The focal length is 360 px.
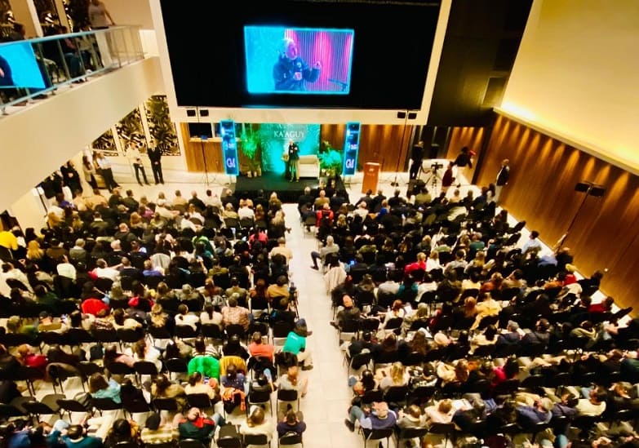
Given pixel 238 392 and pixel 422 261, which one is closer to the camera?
pixel 238 392

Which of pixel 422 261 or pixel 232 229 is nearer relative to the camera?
pixel 422 261

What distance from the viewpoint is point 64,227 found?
8.82m

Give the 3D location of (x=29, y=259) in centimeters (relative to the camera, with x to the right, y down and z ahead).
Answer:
(-606, 75, 752)

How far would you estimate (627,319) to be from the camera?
857 centimetres

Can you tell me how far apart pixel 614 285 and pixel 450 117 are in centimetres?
748

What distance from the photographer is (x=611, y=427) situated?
19.4 ft

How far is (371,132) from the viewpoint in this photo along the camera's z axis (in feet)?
46.6

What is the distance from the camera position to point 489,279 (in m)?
8.02

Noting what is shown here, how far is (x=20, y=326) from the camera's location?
20.2ft

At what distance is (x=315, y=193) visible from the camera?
37.7 ft

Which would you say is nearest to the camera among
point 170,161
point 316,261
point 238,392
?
point 238,392

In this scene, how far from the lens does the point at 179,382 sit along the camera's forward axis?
599 centimetres

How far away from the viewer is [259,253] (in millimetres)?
8031

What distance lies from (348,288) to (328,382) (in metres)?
1.81

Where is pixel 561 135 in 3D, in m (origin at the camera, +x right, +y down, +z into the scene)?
(6.99, -2.57, 10.38)

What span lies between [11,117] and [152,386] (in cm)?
551

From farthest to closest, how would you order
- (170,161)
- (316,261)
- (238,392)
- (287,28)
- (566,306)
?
(170,161), (287,28), (316,261), (566,306), (238,392)

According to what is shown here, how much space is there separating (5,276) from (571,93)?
15367 mm

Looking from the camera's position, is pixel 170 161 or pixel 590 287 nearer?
pixel 590 287

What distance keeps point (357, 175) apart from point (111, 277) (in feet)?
32.7

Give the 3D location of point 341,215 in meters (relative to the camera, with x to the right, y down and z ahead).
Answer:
(0.59, -0.24, 9.61)

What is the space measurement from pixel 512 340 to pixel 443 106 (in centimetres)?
948
